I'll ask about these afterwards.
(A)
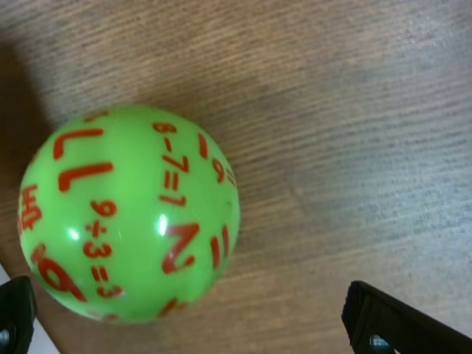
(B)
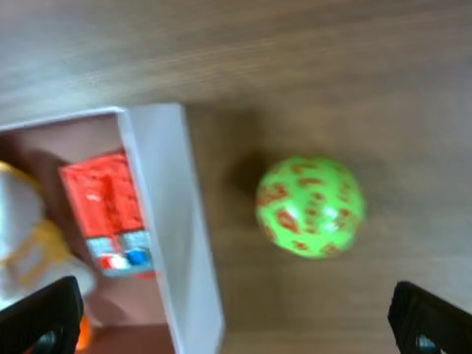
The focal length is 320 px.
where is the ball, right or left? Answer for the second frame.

right

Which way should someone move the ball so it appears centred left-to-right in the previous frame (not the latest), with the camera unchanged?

right

